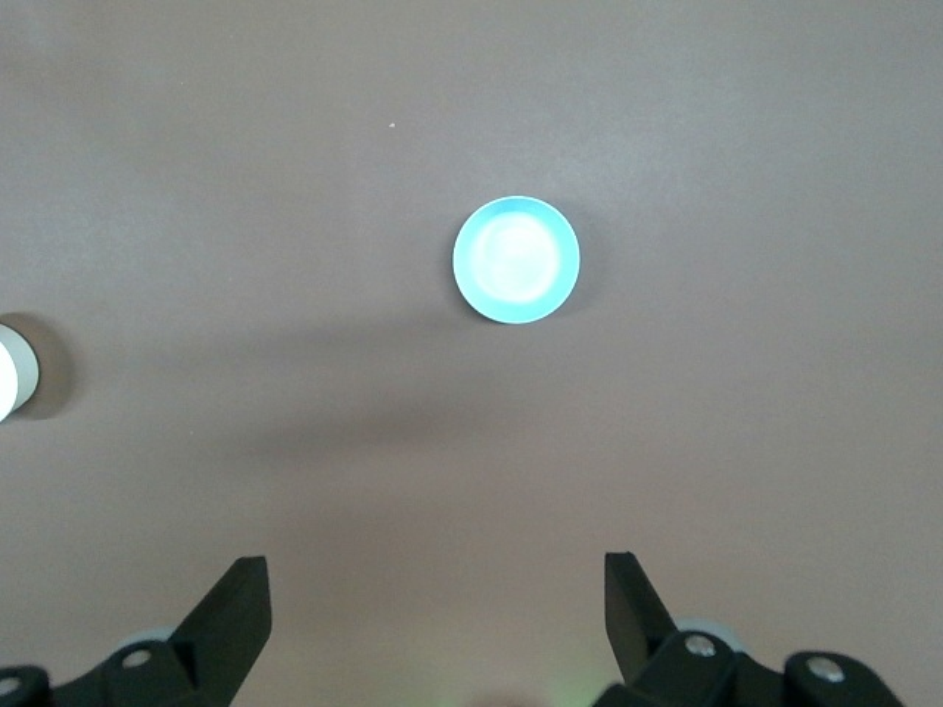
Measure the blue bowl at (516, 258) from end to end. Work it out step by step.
Real span ≈ 12.5 cm
Endpoints: (516, 196), (516, 323)
Apparent span = 323 − 196 = 127 px
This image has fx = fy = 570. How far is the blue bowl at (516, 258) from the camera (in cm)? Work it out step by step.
Distance from the camera = focal length × real span / apparent span = 570 × 12.5 / 127 = 56.1 cm
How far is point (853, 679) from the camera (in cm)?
9.2
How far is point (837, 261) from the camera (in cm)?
57.8
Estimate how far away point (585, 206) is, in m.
0.575
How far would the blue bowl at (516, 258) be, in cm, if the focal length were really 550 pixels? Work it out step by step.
Distance from the camera = focal length × real span / apparent span = 550 × 12.5 / 127 = 54.1 cm
